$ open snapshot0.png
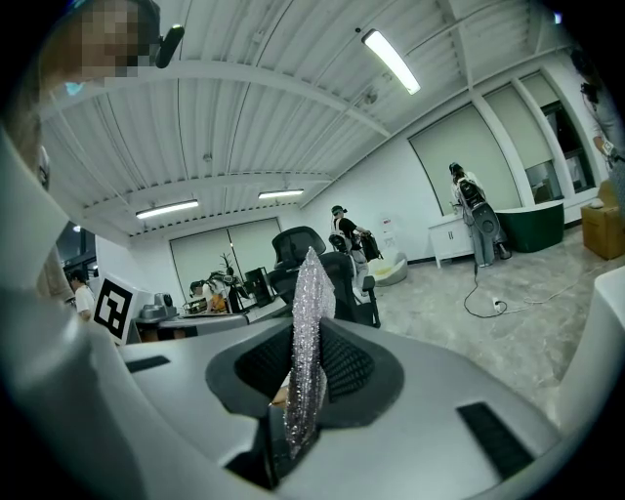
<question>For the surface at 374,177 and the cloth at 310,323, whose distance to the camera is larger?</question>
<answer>the surface at 374,177</answer>
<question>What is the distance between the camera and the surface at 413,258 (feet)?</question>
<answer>roughly 9 ft</answer>
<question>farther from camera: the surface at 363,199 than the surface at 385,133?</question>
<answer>yes</answer>
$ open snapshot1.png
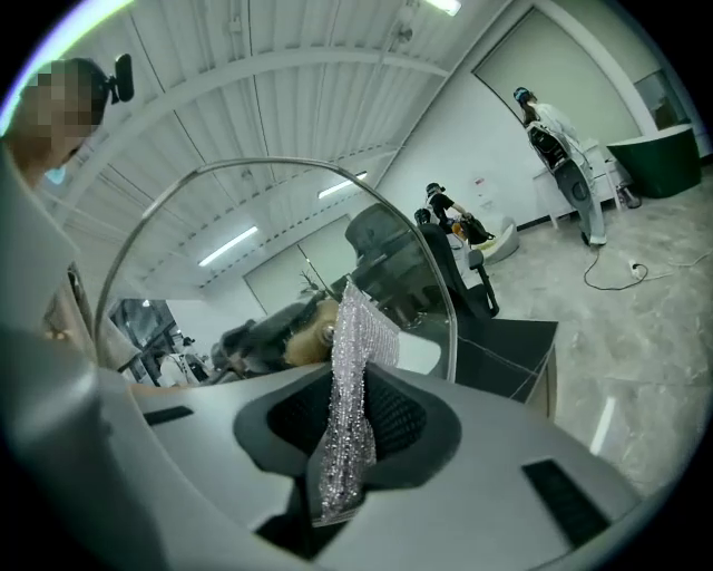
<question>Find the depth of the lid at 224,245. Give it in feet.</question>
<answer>roughly 8 ft</answer>
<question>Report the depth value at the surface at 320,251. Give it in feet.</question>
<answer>roughly 14 ft</answer>
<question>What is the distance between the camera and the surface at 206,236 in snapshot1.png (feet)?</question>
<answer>roughly 7 ft</answer>
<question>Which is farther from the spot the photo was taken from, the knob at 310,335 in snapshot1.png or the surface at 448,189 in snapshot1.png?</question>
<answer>the surface at 448,189 in snapshot1.png</answer>
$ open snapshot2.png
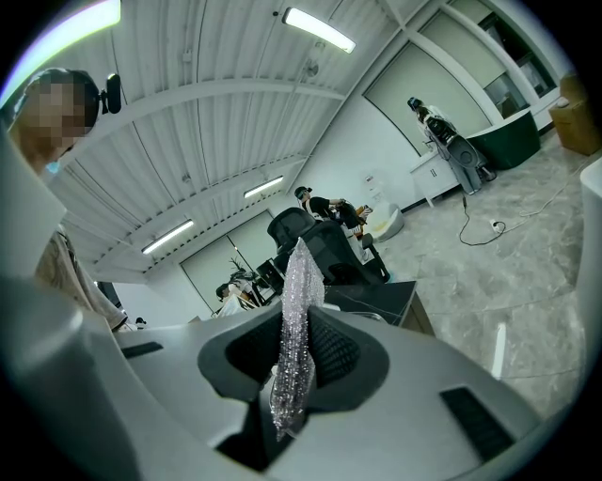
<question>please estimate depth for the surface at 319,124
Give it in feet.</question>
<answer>roughly 10 ft</answer>
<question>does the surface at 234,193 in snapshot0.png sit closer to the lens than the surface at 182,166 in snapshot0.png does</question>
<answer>no</answer>
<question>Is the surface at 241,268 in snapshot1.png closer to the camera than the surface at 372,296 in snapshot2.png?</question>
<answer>no</answer>
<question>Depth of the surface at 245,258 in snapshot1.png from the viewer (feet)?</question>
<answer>roughly 13 ft</answer>
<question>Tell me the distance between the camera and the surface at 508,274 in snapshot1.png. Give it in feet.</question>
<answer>roughly 5 ft</answer>
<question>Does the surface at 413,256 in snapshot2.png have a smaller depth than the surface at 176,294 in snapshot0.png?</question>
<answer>yes</answer>
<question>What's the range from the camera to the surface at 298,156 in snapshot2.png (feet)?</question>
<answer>roughly 12 ft</answer>
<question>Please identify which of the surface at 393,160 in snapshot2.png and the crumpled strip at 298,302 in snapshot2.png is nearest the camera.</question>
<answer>the crumpled strip at 298,302 in snapshot2.png</answer>
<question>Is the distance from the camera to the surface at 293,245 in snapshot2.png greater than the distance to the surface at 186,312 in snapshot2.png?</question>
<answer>no</answer>
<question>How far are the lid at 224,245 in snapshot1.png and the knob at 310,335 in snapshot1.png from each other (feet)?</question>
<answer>roughly 10 ft</answer>
